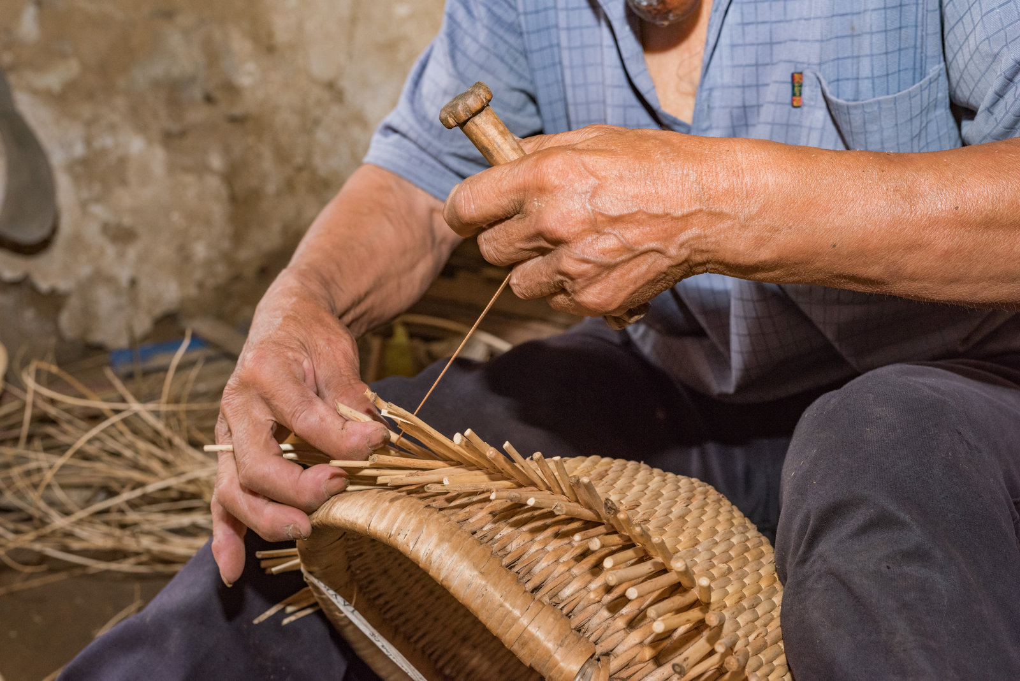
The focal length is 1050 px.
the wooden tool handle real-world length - 155 mm
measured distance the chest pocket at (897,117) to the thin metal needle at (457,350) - 323 mm
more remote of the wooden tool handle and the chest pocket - the chest pocket
